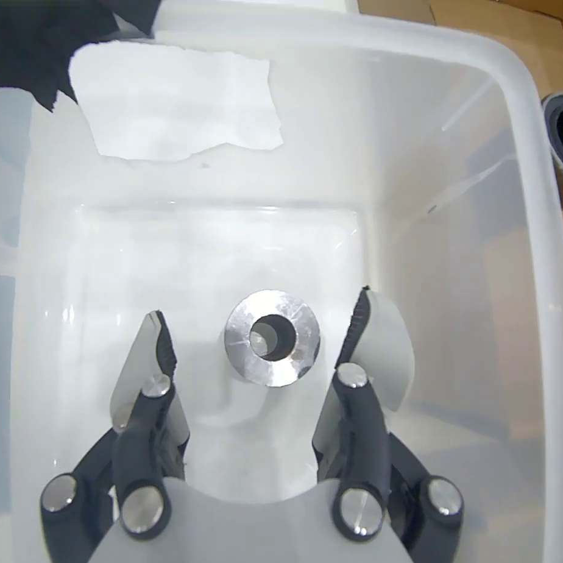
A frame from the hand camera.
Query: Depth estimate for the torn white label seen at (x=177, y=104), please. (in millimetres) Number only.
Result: 103
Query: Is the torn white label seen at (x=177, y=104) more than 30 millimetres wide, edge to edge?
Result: Yes.
